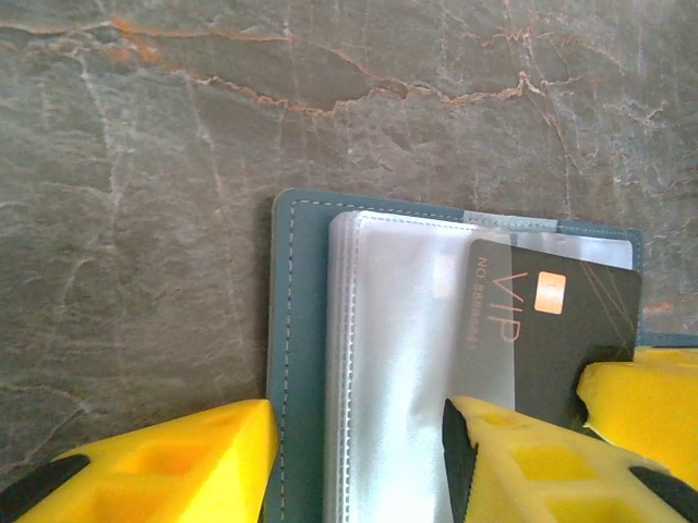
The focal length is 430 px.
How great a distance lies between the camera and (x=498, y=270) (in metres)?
0.12

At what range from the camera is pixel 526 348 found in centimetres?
11.8

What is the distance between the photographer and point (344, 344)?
0.318 ft

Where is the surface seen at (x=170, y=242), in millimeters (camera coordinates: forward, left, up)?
(87, 35, 4)

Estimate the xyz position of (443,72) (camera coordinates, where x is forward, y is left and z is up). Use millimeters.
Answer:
(128, -30, 57)

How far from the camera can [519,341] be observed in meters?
0.12

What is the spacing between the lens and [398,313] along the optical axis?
0.10 metres

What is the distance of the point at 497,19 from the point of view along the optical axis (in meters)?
0.14

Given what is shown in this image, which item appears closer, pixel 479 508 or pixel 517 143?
pixel 479 508

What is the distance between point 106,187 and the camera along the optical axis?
0.08m

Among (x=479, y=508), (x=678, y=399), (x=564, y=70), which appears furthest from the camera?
(x=564, y=70)

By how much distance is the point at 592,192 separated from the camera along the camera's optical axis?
169 mm

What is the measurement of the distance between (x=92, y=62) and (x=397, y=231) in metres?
0.07

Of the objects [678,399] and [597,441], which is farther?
[678,399]

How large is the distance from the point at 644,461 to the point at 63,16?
0.12 m

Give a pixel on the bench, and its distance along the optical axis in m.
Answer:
[164,163], 0.087 m

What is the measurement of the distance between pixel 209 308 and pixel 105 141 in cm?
3.8

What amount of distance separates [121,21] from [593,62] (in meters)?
0.17
